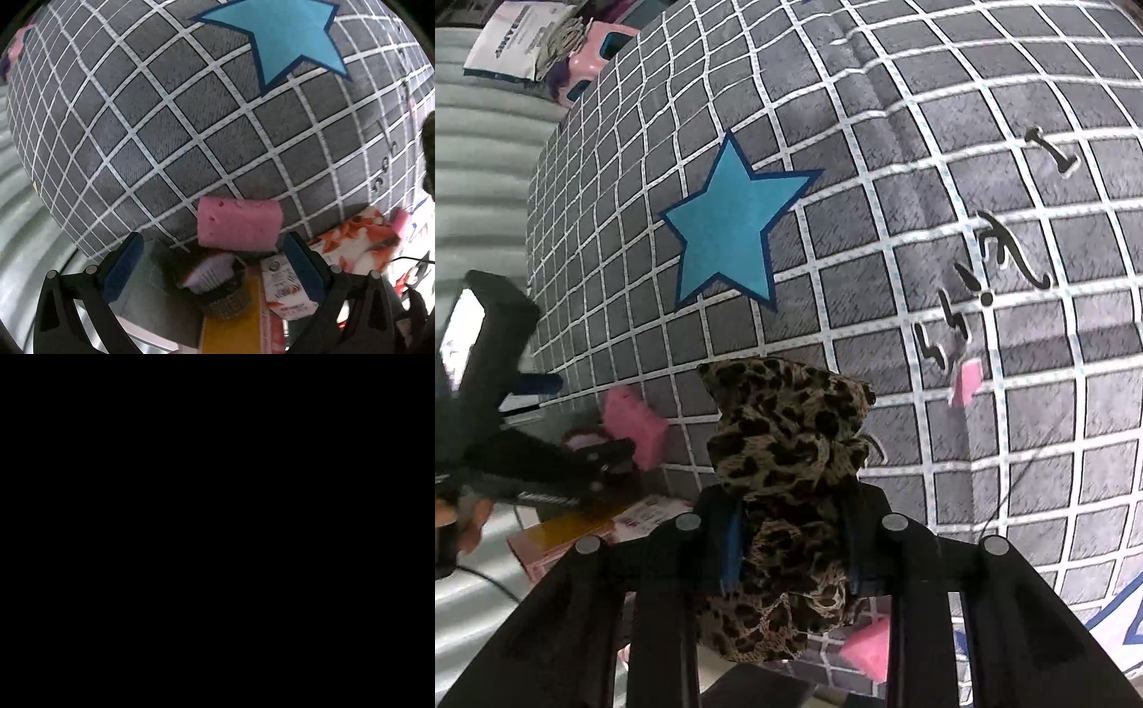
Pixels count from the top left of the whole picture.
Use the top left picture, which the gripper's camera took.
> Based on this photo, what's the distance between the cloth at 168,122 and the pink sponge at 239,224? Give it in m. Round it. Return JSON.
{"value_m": 0.10}
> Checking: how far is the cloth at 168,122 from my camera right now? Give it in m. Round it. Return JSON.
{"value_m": 0.12}
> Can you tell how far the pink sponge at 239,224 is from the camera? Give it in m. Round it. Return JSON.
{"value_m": 0.13}
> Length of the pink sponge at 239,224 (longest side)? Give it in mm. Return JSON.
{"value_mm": 70}
